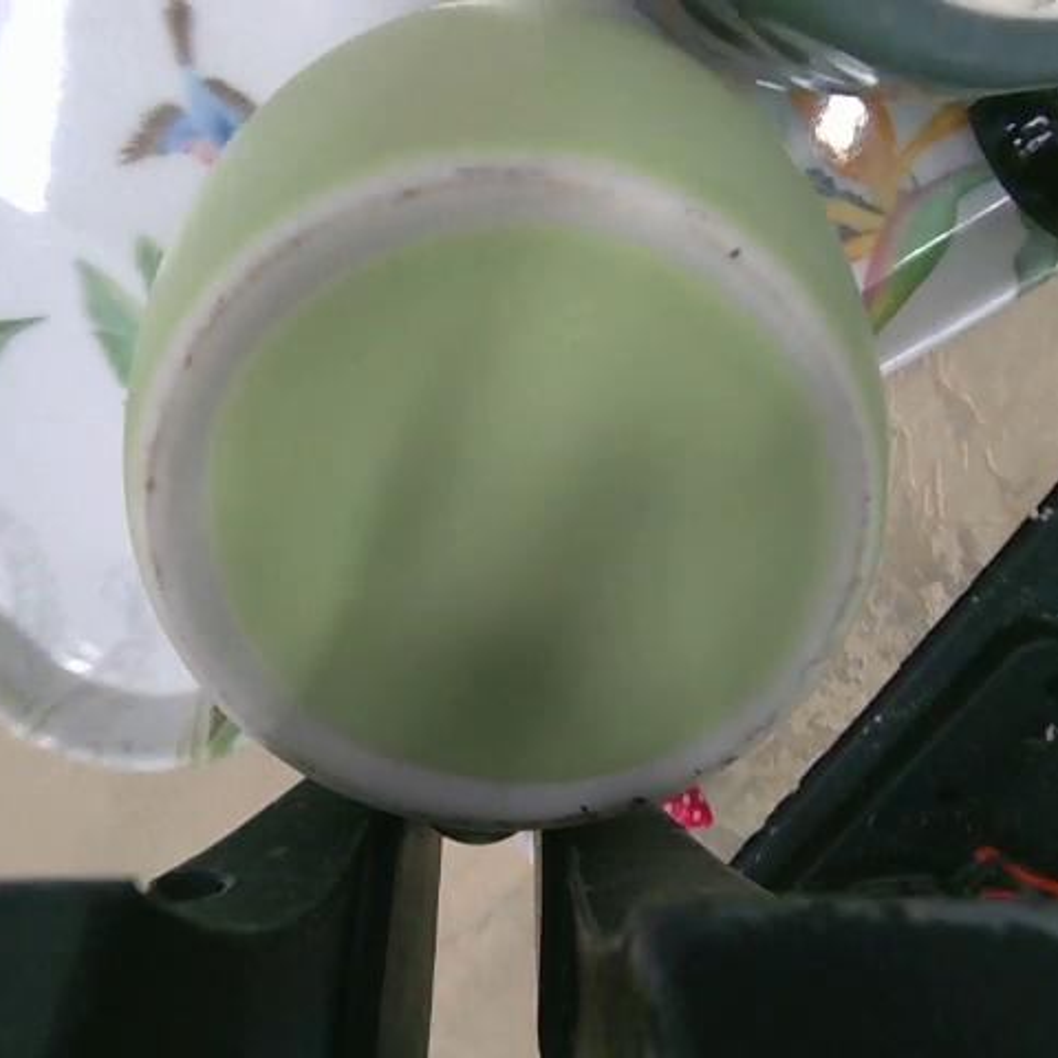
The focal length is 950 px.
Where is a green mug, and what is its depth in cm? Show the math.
Location: (503, 417)
Edge pixels: (126, 416), (882, 416)
Apparent size = 882 - 126 = 756 px
True size ≈ 6.3 cm
Distance = focal length × true size / apparent size = 950 × 6.3 / 756 = 7.9 cm
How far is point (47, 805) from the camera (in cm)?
26.3
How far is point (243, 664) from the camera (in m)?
0.082
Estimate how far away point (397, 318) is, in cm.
7.2
